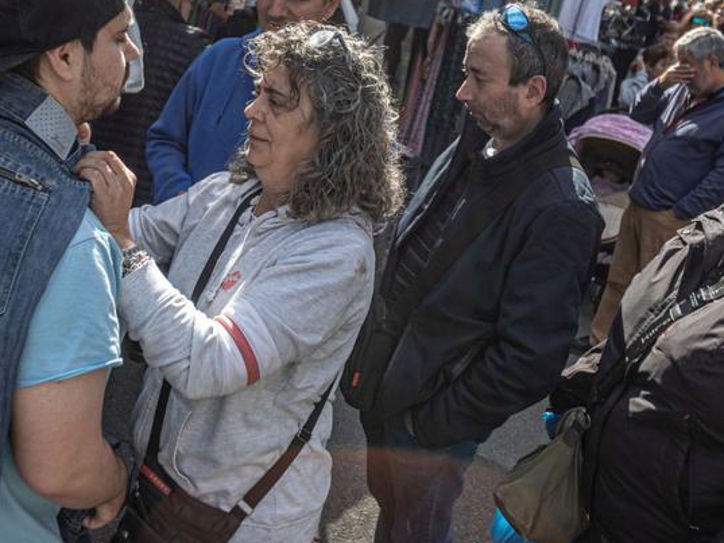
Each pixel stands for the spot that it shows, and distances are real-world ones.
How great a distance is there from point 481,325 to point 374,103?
0.79 m

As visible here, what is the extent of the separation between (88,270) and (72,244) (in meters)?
0.05

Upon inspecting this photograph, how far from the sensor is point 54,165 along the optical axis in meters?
1.23

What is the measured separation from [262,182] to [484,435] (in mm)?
1091

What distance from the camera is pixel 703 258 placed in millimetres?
2097

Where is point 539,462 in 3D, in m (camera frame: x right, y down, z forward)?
(0.50, 0.52, 2.19)

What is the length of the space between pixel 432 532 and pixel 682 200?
10.1 feet

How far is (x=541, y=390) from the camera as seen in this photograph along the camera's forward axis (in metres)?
2.20

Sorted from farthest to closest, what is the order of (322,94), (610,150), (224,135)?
(610,150)
(224,135)
(322,94)

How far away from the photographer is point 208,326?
1477 millimetres

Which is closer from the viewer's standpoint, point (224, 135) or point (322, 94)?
point (322, 94)

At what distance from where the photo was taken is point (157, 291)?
143 cm

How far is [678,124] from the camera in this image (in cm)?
473

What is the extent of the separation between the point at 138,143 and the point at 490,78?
6.33 feet

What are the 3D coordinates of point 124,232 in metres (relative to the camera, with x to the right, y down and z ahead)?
(-0.44, -0.08, 1.44)

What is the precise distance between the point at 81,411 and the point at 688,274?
5.27 feet

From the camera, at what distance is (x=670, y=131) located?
4806mm

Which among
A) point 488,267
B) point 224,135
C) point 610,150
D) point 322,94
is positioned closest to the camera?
point 322,94

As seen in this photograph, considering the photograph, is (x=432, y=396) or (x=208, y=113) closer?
(x=432, y=396)

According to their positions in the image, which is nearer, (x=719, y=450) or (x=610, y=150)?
(x=719, y=450)

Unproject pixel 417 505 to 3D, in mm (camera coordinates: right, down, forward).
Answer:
(177, 726, 2502)

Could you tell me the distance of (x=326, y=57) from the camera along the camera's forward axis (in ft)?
5.48

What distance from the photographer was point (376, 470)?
2.58m
